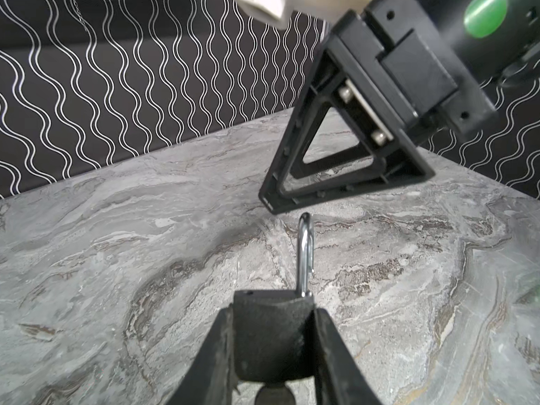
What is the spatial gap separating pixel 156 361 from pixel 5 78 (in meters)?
0.492

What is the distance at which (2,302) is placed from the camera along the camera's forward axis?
1.030ft

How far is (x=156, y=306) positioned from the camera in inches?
12.42

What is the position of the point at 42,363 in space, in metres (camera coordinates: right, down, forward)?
(-0.246, 0.163, 0.270)

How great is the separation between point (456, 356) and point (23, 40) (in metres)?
0.763

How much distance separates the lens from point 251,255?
1.225 ft

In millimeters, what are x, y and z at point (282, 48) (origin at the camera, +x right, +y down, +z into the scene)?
(37, -436, 686)

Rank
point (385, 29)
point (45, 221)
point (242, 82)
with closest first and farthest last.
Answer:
point (385, 29)
point (45, 221)
point (242, 82)

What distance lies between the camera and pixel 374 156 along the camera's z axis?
97 mm

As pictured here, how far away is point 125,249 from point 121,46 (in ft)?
1.238

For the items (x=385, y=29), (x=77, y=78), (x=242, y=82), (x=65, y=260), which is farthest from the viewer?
(x=242, y=82)

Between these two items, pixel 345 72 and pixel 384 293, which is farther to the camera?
pixel 384 293

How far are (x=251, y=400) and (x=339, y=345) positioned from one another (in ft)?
0.755

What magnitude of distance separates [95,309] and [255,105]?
61.7 centimetres

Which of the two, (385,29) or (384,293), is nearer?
(385,29)

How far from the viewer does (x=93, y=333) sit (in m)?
0.291

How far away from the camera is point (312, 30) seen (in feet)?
2.365

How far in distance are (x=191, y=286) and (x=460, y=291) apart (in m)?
0.385

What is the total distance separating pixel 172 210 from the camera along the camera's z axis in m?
0.435

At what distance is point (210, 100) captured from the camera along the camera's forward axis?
63.2cm

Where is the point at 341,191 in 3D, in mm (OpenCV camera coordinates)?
(35, -6, 112)

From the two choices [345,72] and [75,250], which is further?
[75,250]

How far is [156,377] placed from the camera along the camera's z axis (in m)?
0.264
